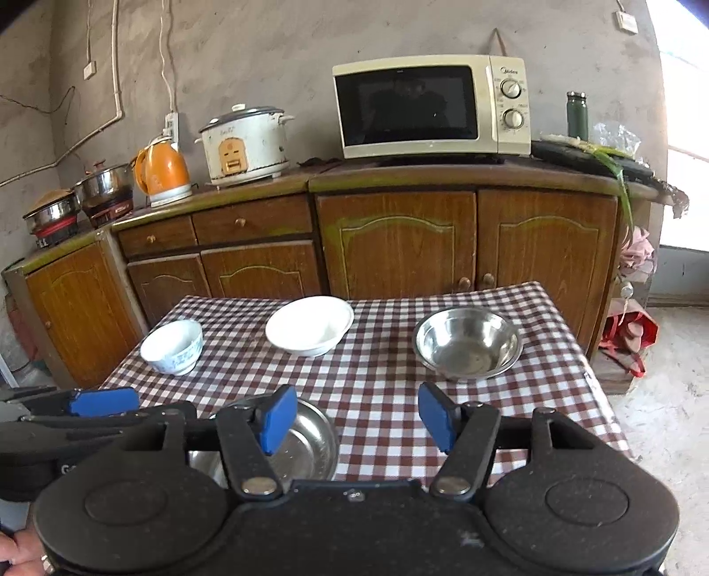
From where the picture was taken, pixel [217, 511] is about 4.7 cm away.
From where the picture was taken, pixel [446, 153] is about 69.6 cm away.
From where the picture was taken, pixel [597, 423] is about 33.0 cm away.
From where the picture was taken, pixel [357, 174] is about 69.8 cm away.
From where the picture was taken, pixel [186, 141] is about 119.2 cm away.
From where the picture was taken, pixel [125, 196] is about 106.1 cm away.
